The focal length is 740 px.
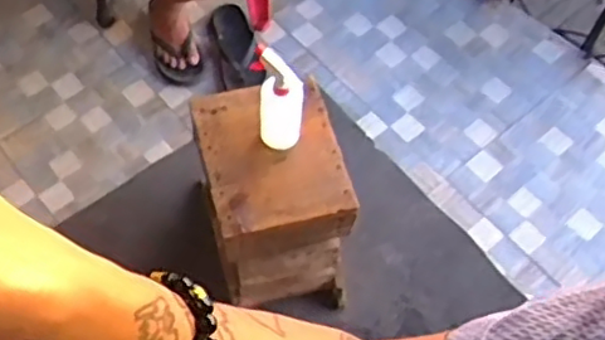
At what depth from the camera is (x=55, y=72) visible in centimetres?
202.5

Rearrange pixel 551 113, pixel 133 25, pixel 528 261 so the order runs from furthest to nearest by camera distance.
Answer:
1. pixel 133 25
2. pixel 551 113
3. pixel 528 261

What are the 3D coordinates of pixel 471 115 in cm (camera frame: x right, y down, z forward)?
(44.2, -14.3, 197.1)

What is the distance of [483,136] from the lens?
1.931 metres

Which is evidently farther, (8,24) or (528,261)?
(8,24)

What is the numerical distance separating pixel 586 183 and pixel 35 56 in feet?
4.887

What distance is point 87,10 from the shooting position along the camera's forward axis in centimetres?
214.6

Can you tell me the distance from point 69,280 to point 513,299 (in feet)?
5.209

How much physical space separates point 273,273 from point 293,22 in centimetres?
88.8

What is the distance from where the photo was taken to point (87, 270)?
0.749ft

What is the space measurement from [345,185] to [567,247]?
2.279 ft

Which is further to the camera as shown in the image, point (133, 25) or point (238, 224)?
point (133, 25)

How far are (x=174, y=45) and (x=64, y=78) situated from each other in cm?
31.5

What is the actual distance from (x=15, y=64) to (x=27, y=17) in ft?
0.538

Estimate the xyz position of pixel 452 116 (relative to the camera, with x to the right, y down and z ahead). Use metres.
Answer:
(0.394, -0.140, 1.977)

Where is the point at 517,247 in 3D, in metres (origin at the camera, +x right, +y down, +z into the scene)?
(0.512, 0.184, 1.785)

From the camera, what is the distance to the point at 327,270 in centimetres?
160.4

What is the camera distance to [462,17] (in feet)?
7.032

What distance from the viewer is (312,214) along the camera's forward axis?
4.433 feet

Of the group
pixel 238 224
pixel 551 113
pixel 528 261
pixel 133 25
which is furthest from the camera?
pixel 133 25

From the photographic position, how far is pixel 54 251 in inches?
8.62

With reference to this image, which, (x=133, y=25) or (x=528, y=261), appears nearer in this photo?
(x=528, y=261)

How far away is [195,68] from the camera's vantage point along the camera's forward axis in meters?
2.020
